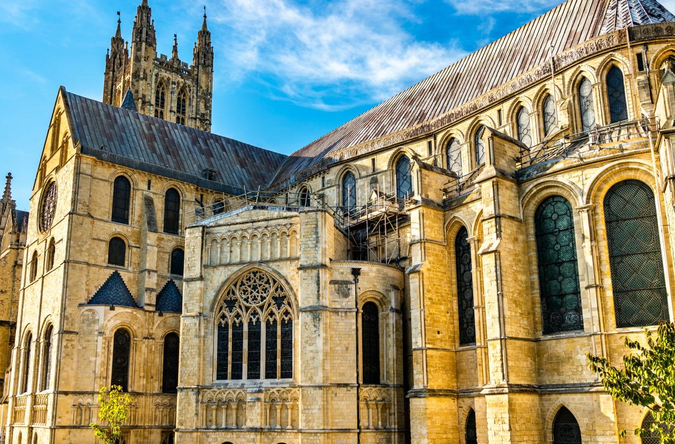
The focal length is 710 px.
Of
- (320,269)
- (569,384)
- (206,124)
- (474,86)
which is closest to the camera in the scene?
(569,384)

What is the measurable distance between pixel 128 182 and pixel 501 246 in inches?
841

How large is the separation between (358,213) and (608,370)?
60.7 ft

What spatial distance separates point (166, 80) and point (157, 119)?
74.7 ft

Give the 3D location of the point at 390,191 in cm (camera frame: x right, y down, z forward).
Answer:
(265, -155, 3542)

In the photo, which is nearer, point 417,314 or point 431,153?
point 417,314

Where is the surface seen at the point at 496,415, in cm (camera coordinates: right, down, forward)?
(479, 585, 2179)

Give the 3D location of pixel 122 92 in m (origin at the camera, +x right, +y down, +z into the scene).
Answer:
(-19.66, -11.85, 63.99)

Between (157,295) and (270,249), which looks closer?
(270,249)

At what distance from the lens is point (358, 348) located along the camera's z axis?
26623 mm

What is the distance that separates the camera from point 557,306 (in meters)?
22.9

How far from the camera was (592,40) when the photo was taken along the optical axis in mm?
27971

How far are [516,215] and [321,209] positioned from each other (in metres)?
7.64

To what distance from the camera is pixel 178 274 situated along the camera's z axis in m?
36.9

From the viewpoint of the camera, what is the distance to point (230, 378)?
2804 centimetres

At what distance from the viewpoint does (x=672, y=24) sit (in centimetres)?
2679

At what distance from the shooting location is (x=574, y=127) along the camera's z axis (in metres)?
28.2

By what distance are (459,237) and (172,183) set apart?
18.3 metres

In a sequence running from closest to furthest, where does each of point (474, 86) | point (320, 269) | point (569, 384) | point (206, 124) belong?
point (569, 384)
point (320, 269)
point (474, 86)
point (206, 124)

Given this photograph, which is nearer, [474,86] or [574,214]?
[574,214]

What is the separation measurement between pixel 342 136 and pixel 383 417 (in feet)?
66.1

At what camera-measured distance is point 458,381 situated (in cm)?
2514

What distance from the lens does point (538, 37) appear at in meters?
32.2
